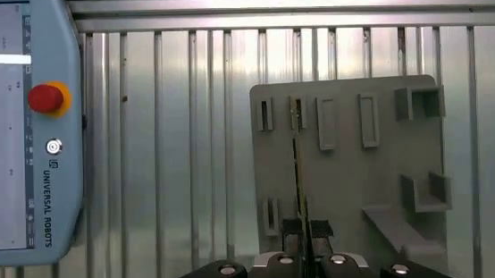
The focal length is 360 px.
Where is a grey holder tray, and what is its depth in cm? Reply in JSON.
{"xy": [375, 181], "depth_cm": 39.0}
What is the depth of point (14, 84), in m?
0.371
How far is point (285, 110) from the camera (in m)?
0.393
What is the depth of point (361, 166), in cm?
39.0
